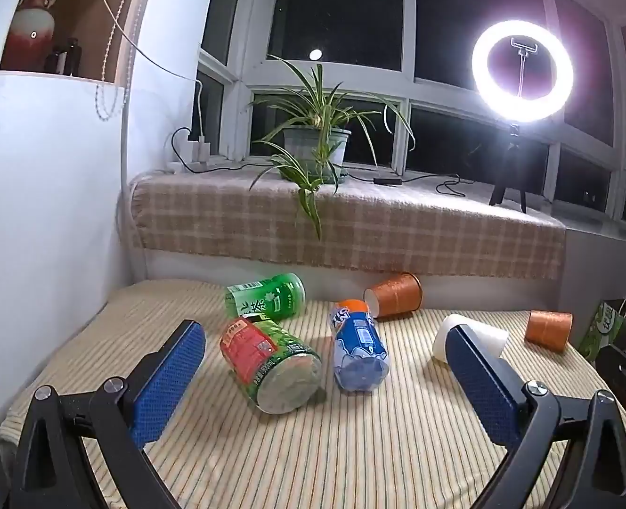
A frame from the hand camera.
(1) From the camera's point of view, which is nearer: the surface at column 267, row 176 or the surface at column 494, row 242? Answer in a sentence.
Solution: Of the surface at column 267, row 176 and the surface at column 494, row 242, the camera is closer to the surface at column 494, row 242.
(2) I need to know which of the red-and-green bottle at column 268, row 368 and the green bottle at column 265, row 295 is farther from the camera. Answer in a sentence.
Solution: Comparing the red-and-green bottle at column 268, row 368 with the green bottle at column 265, row 295, the object at greater depth is the green bottle.
(3) So how far away from us is the blue bottle at column 357, row 349 in this picture? Answer in a sentence.
Solution: From the lens, the blue bottle at column 357, row 349 is about 30.7 cm away.
(4) From the green bottle at column 265, row 295, how far is the red-and-green bottle at column 268, row 368? Answer in a sentence.
Solution: Going straight from the green bottle at column 265, row 295 to the red-and-green bottle at column 268, row 368 covers 18.4 cm.
(5) How far from the camera would you say the surface at column 259, row 264 is? Answer in a sentence.
Solution: The surface at column 259, row 264 sits 52.5 cm from the camera.
(6) I'm wondering how far the blue bottle at column 357, row 349 is from the surface at column 103, row 295. Answer in a sentence.
Solution: The segment joining the surface at column 103, row 295 and the blue bottle at column 357, row 349 has a length of 47.7 cm.
